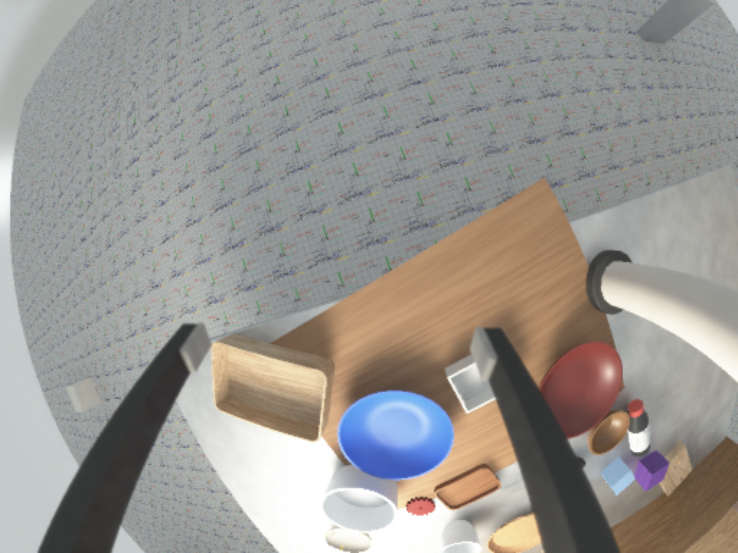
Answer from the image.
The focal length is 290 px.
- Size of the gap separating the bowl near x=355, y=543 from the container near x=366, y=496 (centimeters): 4
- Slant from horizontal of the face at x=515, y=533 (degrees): 1
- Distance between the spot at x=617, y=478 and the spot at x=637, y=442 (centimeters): 8
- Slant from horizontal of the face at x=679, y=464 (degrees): 1
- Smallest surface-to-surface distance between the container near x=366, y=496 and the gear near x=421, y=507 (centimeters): 2
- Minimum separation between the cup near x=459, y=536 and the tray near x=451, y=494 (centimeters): 4
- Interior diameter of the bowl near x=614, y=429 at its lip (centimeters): 8
